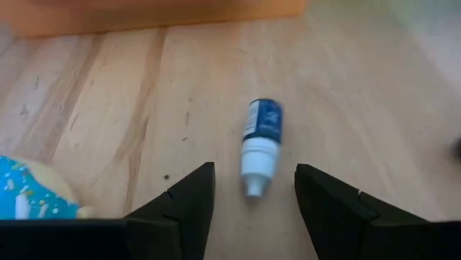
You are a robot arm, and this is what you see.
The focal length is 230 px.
### Can you tell whether the small bottle is broader than 7 mm? Write 1 for yes and 0 for no.
1

### Could you estimate how far the blue-iced donut is from the camera? Reply in plain English.
Looking through the camera, the blue-iced donut is about 80 mm away.

### If I'm looking through this camera, how far away is the small bottle? Reply in plain English.
The distance from the camera to the small bottle is 105 mm.

